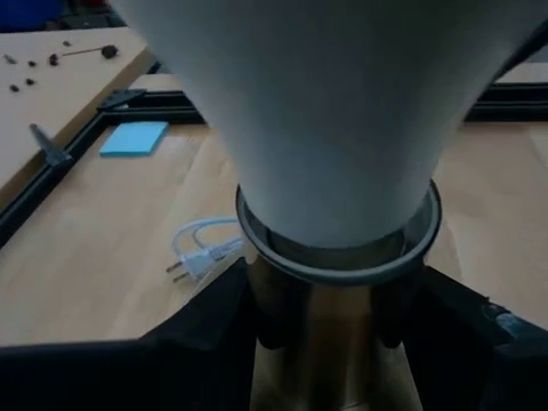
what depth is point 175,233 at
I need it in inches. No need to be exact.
~16 inches

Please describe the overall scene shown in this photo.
The photo looks down from a gripper at a light wooden surface bordered by black rails. A large pale, tapered object fills the upper centre, with a metallic cylindrical rim beneath it and dark gripper parts along the lower edge. A white cable with a plug, a blue square and several small dark items are also visible.

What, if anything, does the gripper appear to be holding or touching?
A shiny metallic cylindrical object

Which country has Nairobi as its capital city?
Nairobi is the capital city of Kenya.

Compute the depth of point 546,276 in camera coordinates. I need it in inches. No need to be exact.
~12 inches

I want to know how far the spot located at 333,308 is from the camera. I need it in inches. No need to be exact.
~3 inches

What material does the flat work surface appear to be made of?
Light-coloured wood

